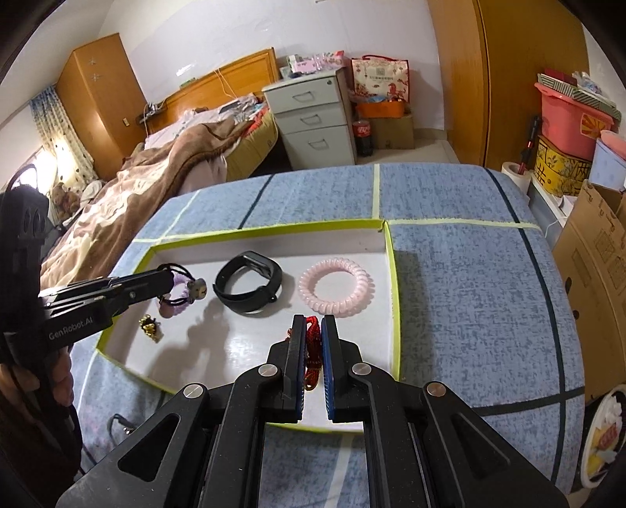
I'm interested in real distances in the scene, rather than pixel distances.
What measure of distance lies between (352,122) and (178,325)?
1383 mm

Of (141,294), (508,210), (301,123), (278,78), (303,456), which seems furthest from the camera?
(278,78)

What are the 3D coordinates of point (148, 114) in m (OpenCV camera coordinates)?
(-1.479, -1.345, 1.498)

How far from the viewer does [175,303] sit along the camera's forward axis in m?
0.175

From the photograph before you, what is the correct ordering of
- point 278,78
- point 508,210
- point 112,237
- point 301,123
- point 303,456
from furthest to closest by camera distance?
point 278,78 → point 301,123 → point 112,237 → point 508,210 → point 303,456

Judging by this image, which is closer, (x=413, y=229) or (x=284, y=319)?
(x=284, y=319)

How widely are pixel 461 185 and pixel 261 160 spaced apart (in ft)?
3.507

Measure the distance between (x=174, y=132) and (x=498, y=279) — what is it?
1991mm

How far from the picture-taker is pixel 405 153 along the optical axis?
1.296m

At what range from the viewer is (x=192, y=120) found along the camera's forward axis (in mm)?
1349

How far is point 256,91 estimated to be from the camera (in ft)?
4.326

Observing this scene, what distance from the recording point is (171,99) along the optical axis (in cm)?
146.3

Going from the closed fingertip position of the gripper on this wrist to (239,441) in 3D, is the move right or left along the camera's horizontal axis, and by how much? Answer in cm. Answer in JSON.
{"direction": "left", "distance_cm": 1.8}

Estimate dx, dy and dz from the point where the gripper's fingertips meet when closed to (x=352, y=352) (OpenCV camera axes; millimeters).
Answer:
(15, -2, -42)

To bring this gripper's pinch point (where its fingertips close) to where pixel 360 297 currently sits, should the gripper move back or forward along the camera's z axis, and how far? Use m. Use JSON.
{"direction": "forward", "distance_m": 0.042}

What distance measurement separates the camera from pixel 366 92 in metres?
1.152

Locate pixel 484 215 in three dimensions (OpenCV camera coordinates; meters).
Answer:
(0.174, -0.047, 0.194)

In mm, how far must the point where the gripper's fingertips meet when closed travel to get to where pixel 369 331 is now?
49

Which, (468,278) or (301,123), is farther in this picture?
(301,123)

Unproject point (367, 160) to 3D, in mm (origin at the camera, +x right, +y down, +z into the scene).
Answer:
(335, -608, 1321)

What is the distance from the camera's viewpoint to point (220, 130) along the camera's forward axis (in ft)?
3.532

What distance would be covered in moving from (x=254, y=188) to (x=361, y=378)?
0.318m

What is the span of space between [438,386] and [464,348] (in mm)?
93

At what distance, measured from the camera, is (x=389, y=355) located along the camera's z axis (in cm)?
14.1

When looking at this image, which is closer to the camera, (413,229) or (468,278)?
(468,278)

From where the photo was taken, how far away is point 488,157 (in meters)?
0.685

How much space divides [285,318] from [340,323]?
1.71 inches
